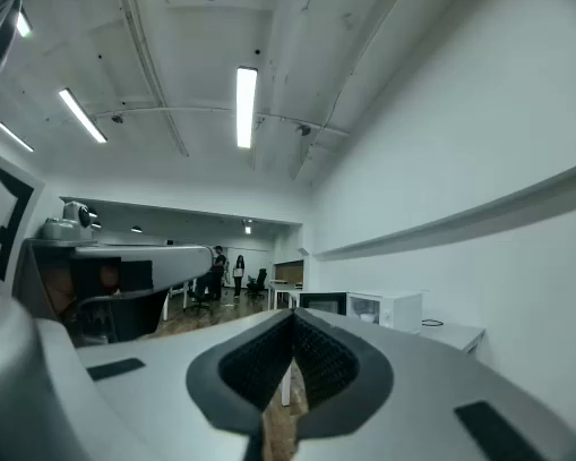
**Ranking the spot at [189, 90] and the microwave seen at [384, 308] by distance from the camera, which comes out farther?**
the spot at [189, 90]

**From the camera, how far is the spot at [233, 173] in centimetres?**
312 cm

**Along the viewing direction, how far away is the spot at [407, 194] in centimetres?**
109 cm

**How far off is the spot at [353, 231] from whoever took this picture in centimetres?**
181 cm

